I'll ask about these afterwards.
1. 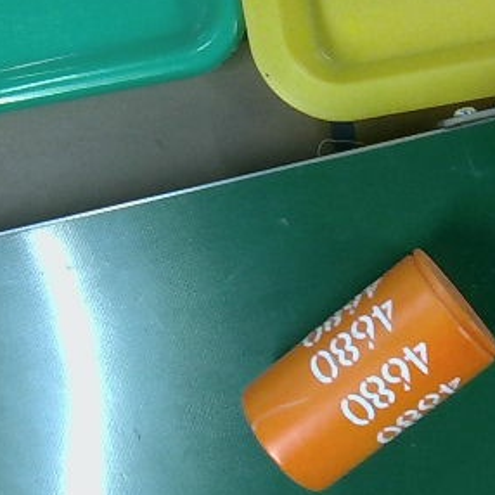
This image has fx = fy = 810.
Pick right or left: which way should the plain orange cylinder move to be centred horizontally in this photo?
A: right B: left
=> B
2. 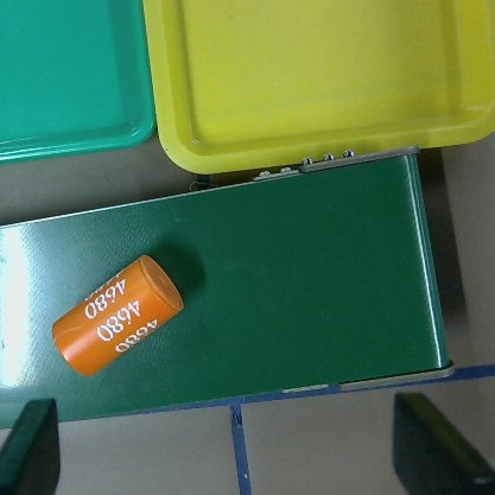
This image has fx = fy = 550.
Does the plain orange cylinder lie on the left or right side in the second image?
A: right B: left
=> B
